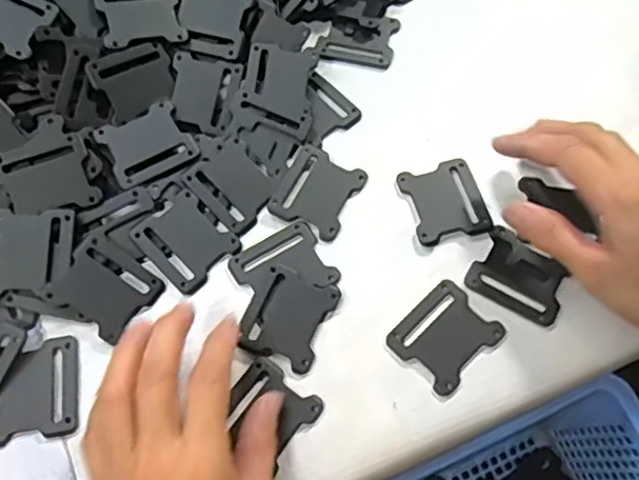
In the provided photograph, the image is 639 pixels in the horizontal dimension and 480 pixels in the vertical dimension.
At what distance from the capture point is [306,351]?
32.8cm

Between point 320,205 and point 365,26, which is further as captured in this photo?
point 365,26

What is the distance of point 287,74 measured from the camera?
38.9 cm

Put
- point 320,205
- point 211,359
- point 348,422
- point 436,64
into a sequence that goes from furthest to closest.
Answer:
point 436,64 → point 320,205 → point 348,422 → point 211,359

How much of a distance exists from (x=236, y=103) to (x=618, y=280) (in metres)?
0.237

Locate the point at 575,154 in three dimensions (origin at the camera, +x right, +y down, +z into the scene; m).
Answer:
(0.127, -0.043, 0.309)

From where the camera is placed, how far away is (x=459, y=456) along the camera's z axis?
350 millimetres

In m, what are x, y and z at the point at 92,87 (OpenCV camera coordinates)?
(-0.135, -0.090, 0.372)

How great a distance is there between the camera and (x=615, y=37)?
418mm

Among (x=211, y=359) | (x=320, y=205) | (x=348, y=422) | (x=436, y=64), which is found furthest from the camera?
(x=436, y=64)

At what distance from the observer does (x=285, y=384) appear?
320mm

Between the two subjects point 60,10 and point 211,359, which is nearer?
point 211,359

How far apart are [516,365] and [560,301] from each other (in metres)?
0.045

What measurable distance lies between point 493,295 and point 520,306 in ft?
0.051

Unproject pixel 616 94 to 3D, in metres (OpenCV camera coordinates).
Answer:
(0.192, -0.094, 0.401)

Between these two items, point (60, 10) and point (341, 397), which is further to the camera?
point (60, 10)

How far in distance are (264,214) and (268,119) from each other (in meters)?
0.062

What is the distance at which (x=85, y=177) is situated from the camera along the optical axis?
1.161 feet

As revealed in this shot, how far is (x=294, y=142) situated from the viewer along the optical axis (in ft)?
1.244

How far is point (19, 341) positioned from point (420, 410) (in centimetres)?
21.0

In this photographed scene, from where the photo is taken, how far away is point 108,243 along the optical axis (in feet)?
1.134

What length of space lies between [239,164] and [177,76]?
0.071 metres

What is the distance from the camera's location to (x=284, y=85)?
0.387 m
